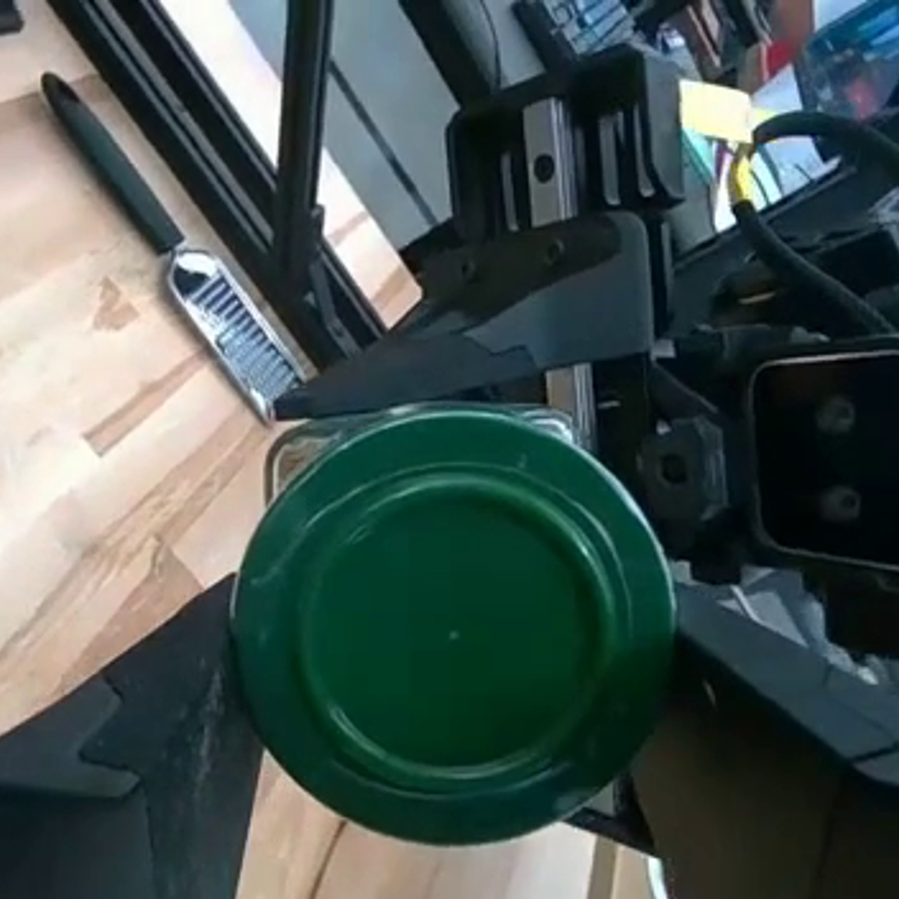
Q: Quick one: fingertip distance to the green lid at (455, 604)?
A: 1.0 in.
